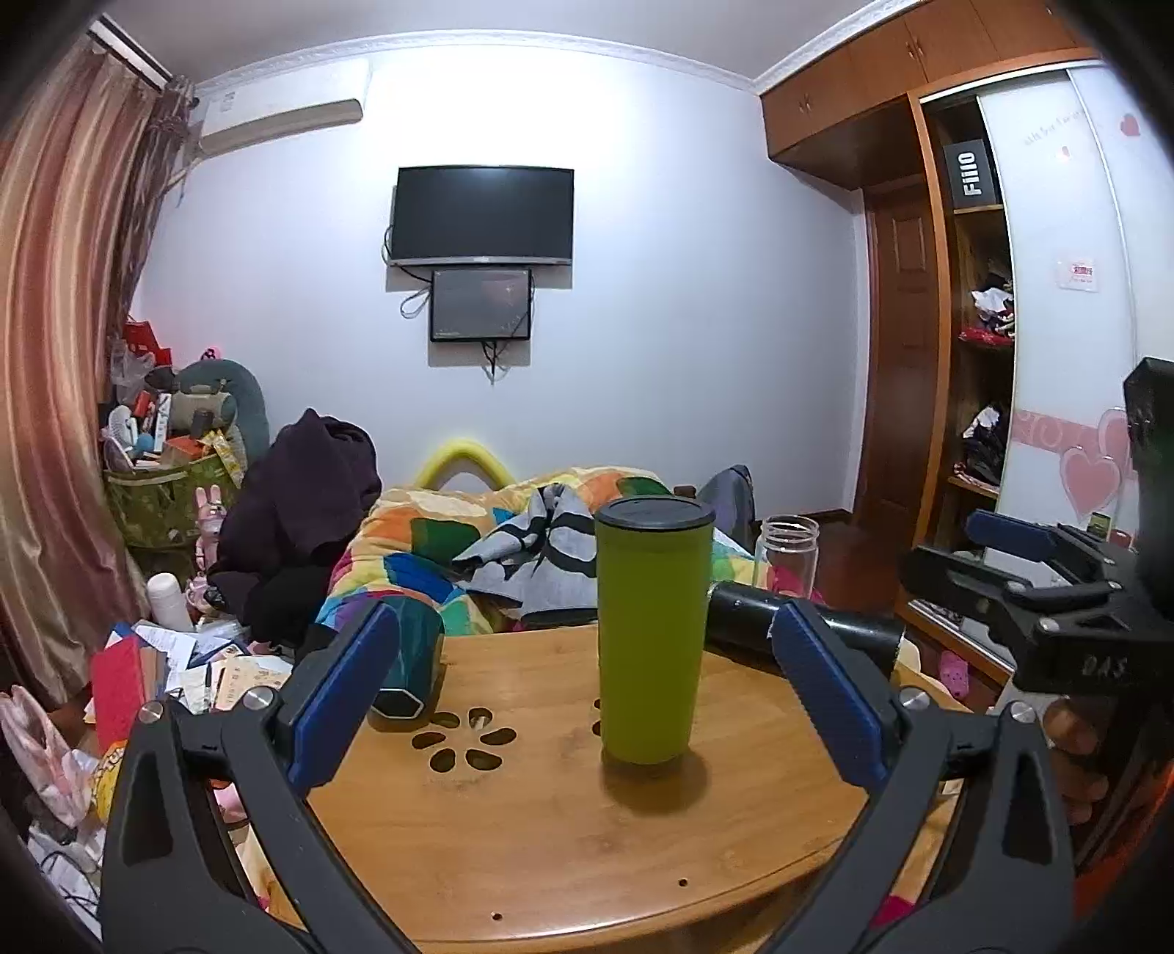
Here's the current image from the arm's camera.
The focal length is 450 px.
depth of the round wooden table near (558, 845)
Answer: Approximately 19.5cm.
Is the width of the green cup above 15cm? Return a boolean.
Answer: False
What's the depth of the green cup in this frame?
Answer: About 22.7cm from the camera.
